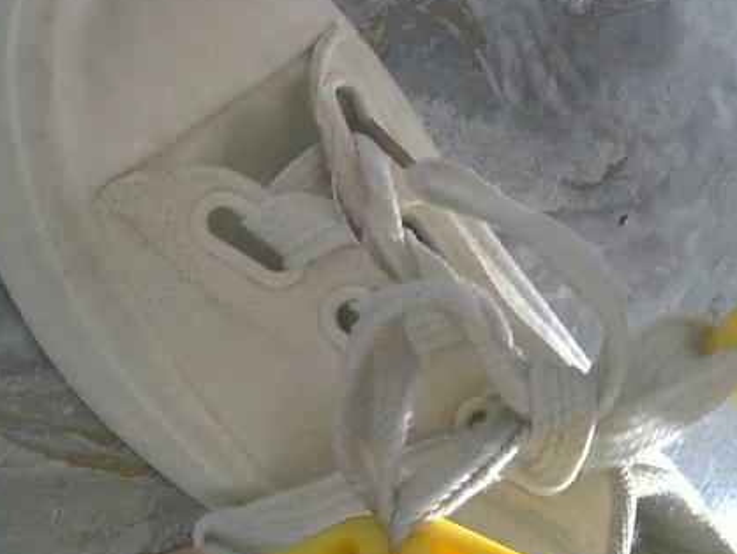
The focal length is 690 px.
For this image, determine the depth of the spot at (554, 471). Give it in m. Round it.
0.10 m

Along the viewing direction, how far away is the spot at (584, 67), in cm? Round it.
27 cm

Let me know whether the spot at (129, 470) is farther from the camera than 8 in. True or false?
False

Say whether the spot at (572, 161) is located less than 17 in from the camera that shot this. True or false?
True

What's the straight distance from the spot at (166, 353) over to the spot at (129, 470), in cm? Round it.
5 cm

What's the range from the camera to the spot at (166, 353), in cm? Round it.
13 cm

